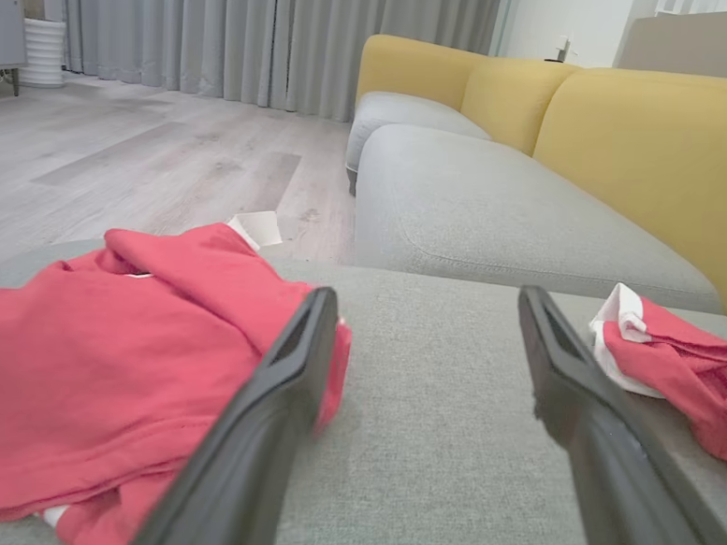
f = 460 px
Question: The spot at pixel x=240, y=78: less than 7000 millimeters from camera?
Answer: yep

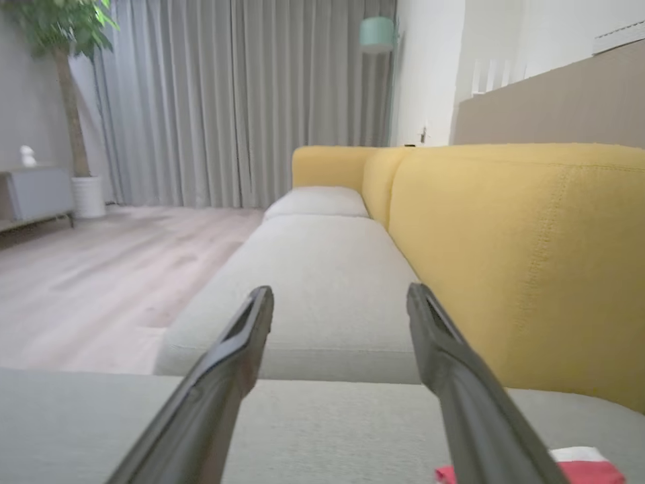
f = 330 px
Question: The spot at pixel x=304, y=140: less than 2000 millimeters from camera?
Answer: nope

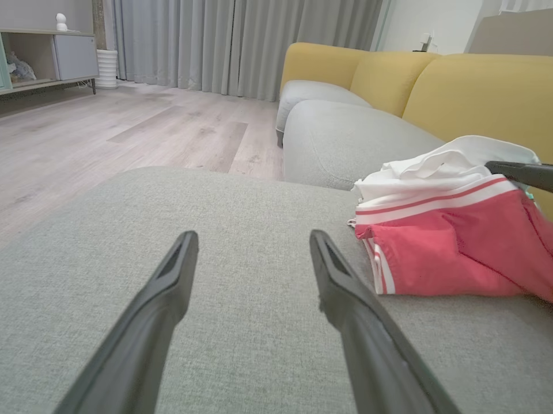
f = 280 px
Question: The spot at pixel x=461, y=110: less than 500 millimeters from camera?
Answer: nope

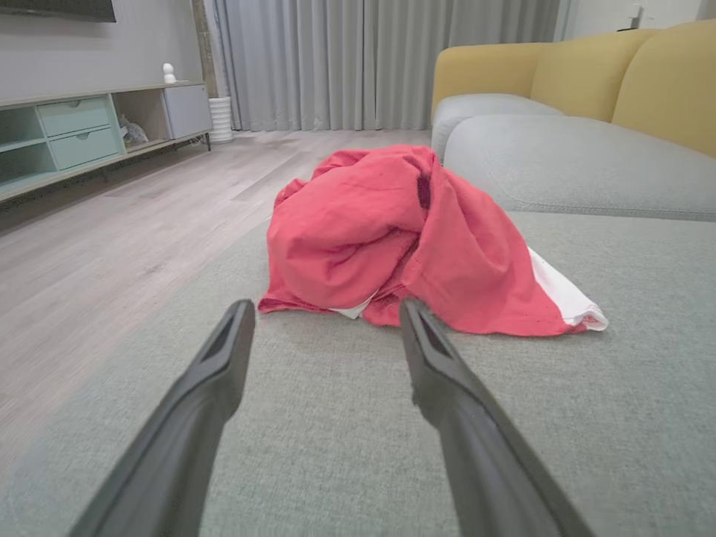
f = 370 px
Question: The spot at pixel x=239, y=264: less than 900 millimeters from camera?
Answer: yep

